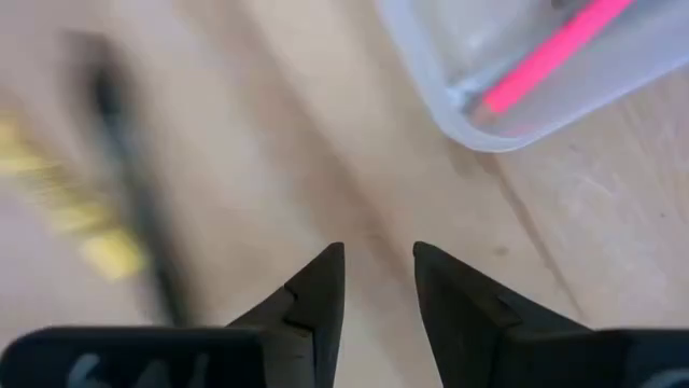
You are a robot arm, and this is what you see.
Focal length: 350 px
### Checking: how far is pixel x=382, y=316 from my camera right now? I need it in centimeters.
I'd say 12.5 cm.

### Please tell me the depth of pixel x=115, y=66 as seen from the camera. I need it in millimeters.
I'd estimate 116 mm.

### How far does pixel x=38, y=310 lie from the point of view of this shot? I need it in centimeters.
Close to 12.8 cm.

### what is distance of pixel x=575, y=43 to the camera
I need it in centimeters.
10.3 cm, roughly.

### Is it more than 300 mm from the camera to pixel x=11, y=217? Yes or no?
No.

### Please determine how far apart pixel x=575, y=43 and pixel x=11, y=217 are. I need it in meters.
Straight line: 0.196 m.

